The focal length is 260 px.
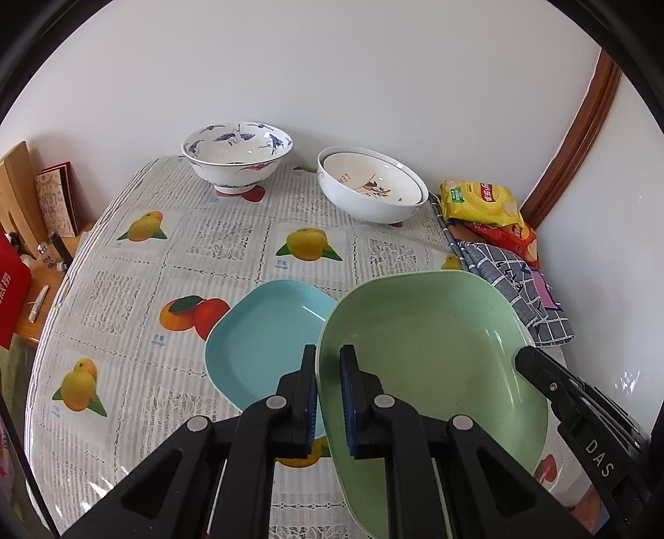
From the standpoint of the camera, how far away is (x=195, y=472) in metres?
0.046

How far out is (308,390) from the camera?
0.280 ft

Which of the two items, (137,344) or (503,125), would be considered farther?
(503,125)

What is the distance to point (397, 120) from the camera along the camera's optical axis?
1.364 feet

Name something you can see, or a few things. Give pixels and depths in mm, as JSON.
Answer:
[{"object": "blue plate", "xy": [266, 340], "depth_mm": 244}, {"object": "fruit-print tablecloth", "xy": [137, 290], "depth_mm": 244}]

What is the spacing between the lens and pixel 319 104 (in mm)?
388

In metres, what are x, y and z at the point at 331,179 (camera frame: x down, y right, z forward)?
(-0.157, 0.006, 0.342)

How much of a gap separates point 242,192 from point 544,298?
1.983ft

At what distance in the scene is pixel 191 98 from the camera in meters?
0.336

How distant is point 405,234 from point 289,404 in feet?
1.299

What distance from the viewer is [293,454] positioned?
65mm

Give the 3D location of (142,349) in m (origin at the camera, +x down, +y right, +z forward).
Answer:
(0.064, -0.193, 0.211)

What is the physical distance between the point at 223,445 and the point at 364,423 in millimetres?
44

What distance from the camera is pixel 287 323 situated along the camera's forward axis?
260 mm

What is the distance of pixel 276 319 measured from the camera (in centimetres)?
25.9

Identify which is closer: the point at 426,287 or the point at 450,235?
the point at 426,287

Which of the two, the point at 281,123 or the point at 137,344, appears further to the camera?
the point at 281,123

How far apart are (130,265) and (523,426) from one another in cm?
42.9
